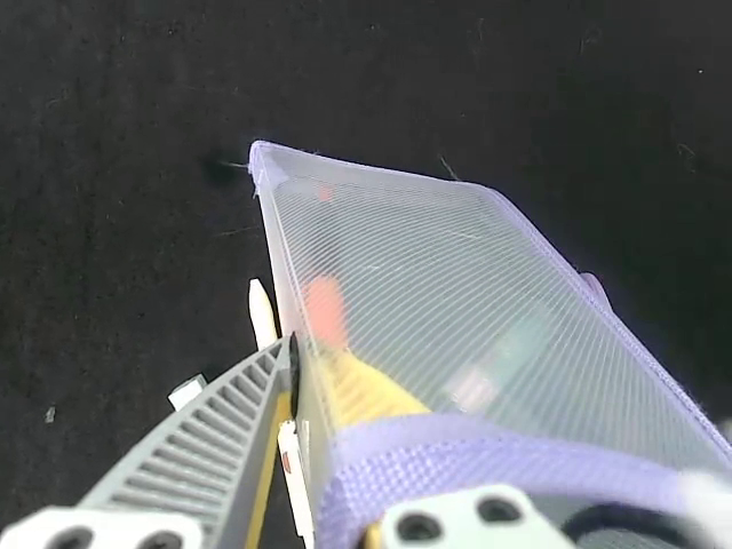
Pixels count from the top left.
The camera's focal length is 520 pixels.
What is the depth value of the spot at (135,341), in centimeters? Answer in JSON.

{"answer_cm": 28.7}

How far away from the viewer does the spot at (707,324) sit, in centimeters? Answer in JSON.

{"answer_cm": 30.3}

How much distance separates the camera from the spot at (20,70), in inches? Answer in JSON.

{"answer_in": 11.6}

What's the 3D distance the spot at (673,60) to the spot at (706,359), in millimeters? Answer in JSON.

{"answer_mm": 181}

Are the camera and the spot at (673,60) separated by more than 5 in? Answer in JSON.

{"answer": true}

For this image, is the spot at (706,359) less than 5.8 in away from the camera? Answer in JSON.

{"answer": false}

